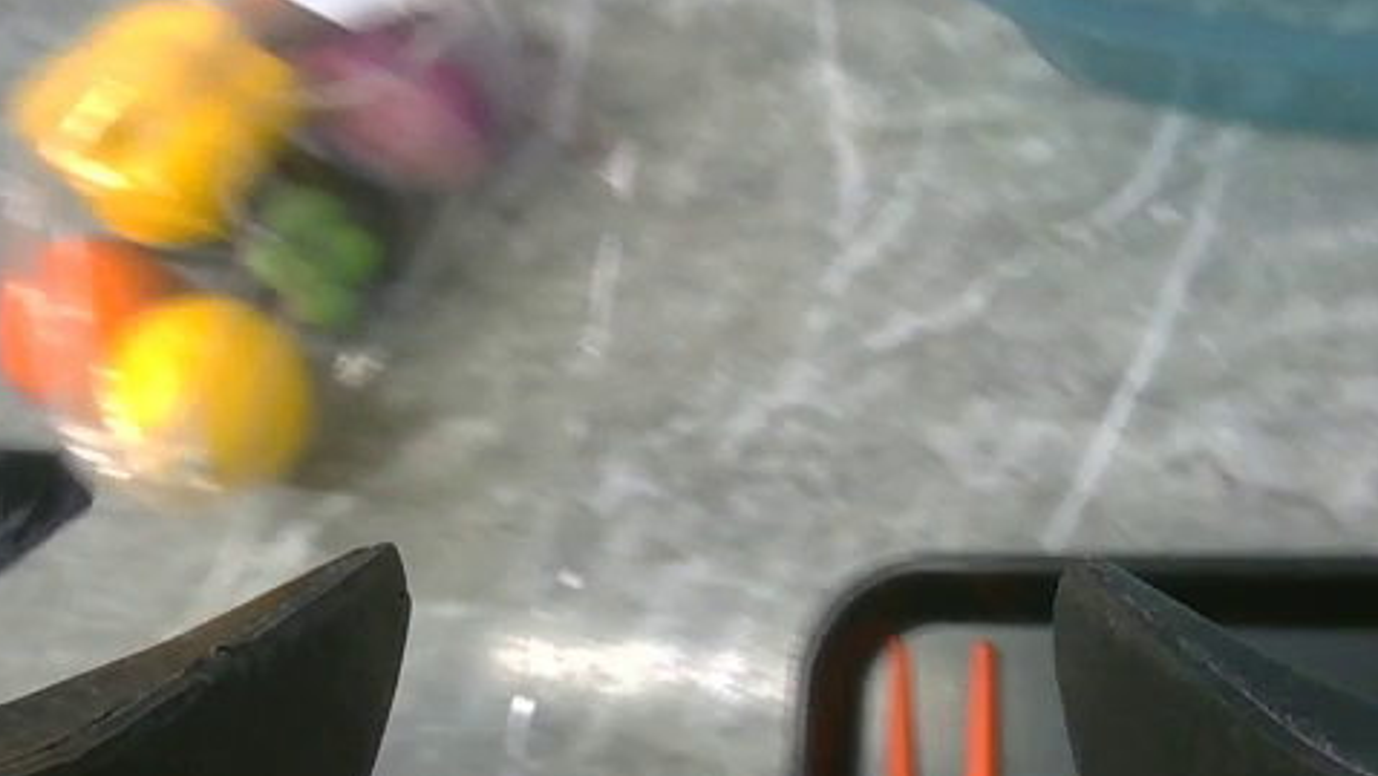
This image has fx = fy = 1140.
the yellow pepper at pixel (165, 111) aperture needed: 0.079 meters
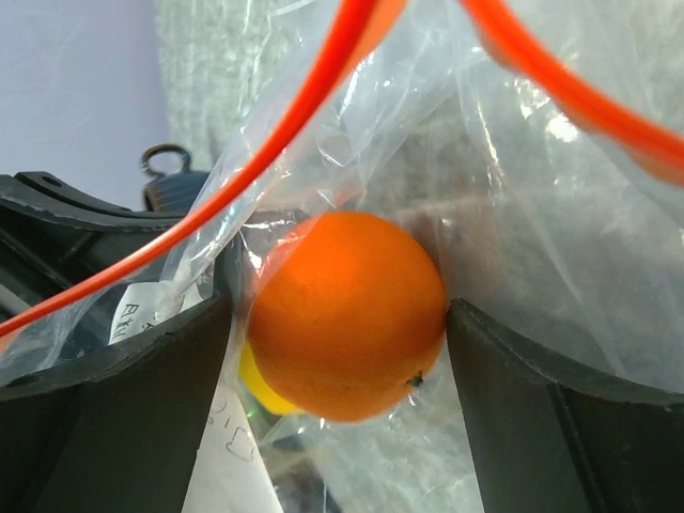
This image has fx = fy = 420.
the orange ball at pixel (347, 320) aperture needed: 0.065 meters
